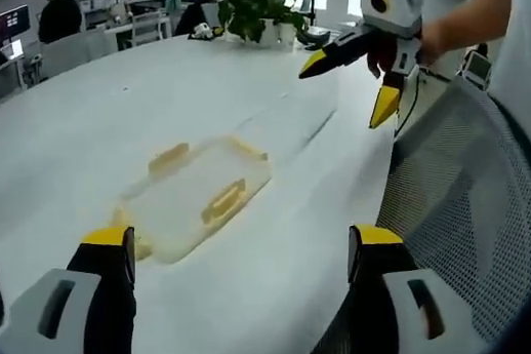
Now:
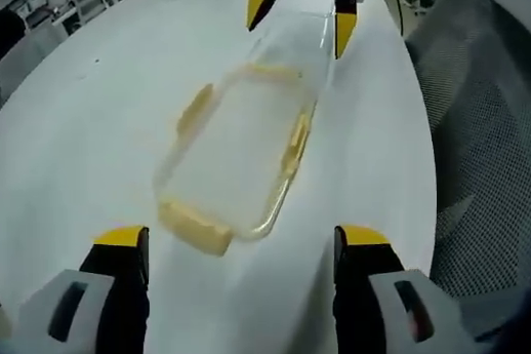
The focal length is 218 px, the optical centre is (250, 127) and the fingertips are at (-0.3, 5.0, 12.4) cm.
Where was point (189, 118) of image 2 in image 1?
[160, 163]
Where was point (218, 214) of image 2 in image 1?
[151, 235]
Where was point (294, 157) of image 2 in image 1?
[217, 217]
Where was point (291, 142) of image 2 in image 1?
[213, 205]
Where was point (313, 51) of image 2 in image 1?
[286, 142]
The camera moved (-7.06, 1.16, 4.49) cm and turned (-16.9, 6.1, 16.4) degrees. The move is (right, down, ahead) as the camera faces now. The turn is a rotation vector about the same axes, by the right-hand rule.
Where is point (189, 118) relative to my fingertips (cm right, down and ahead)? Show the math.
Same point in image 1: (160, 163)
Lens distortion: too large to triangulate
Depth by eye ~ 19.5 cm
Right of the camera = (x - centre x) * depth / focal length = (189 - 250) * 19.5 / 218 = -5.5 cm
Down from the camera = (y - centre y) * depth / focal length = (118 - 127) * 19.5 / 218 = -0.8 cm
From the fingertips = (right, down, depth) - fingertips = (-5.5, -0.8, 19.5) - (-0.3, 5.0, 12.4) = (-5.2, -5.8, 7.1) cm
Between the fingers? no
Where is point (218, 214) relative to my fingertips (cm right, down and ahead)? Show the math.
Same point in image 1: (151, 235)
Lens distortion: too large to triangulate
Depth by eye ~ 15.8 cm
Right of the camera ~ -2.4 cm
Down from the camera ~ 6.8 cm
From the fingertips = (right, down, depth) - fingertips = (-2.4, 6.8, 15.8) - (-0.3, 5.0, 12.4) = (-2.1, 1.8, 3.4) cm
Between the fingers? no
